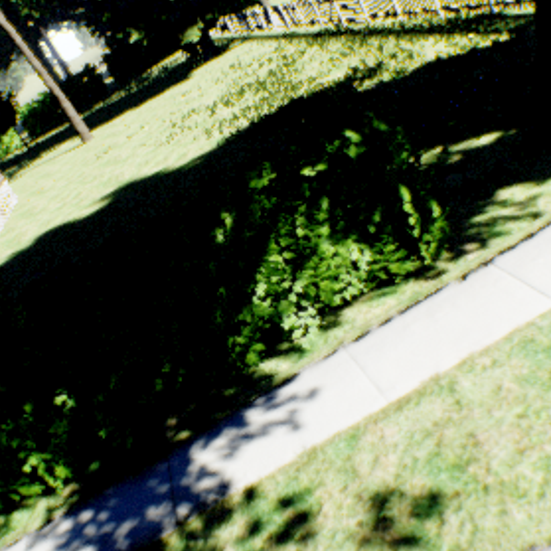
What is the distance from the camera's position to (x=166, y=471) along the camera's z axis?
6.51 m

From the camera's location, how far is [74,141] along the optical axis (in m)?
39.6

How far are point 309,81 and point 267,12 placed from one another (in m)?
16.3

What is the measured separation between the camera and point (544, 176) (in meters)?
8.08

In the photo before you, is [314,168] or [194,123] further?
[194,123]

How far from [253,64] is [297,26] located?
12.0ft

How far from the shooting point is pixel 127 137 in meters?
28.5

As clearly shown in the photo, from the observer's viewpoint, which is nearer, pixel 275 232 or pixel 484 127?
pixel 275 232

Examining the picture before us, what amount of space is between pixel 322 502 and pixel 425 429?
1.04 metres

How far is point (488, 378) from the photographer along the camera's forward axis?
18.1ft

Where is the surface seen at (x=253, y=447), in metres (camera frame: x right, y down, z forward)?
(-0.23, 1.68, 6.19)

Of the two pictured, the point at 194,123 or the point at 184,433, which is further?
the point at 194,123

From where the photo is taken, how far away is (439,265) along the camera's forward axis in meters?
7.52

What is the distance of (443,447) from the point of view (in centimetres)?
511

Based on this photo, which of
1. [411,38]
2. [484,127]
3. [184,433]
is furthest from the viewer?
[411,38]

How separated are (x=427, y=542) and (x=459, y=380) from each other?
1600 mm

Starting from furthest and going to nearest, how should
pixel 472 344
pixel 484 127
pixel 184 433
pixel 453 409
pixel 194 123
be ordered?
pixel 194 123 > pixel 484 127 > pixel 184 433 > pixel 472 344 > pixel 453 409

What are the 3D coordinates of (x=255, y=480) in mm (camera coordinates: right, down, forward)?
(-201, 1876, 5781)

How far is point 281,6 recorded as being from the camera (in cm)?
3063

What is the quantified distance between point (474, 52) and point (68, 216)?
13.4m

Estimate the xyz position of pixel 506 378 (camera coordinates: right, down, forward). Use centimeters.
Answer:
(189, 85, 542)

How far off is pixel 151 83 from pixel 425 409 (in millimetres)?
44171

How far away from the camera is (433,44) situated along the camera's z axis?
621 inches
